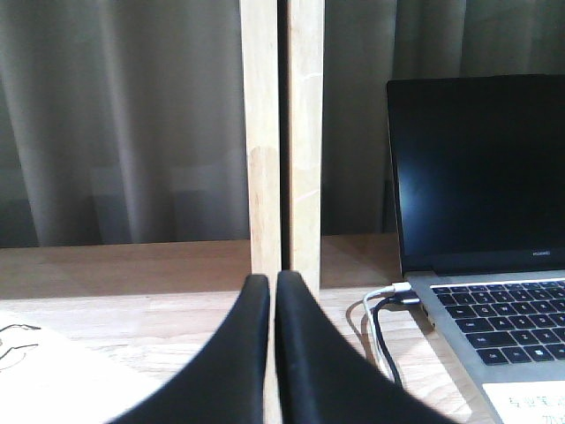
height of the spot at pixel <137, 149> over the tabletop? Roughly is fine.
roughly 12 centimeters
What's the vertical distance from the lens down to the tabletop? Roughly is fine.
roughly 25 centimeters
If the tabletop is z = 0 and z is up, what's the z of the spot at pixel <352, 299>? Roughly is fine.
roughly 0 centimeters
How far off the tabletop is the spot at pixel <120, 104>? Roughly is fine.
roughly 18 centimeters
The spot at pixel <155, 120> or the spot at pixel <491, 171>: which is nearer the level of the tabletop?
the spot at pixel <491, 171>
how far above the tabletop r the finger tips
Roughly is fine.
roughly 19 centimeters
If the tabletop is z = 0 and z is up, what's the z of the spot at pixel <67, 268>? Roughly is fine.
roughly 0 centimeters
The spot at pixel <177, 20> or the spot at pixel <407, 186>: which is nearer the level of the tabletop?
the spot at pixel <407, 186>
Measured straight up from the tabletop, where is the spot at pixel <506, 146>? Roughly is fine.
roughly 13 centimeters
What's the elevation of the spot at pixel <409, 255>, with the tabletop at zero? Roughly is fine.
roughly 3 centimeters
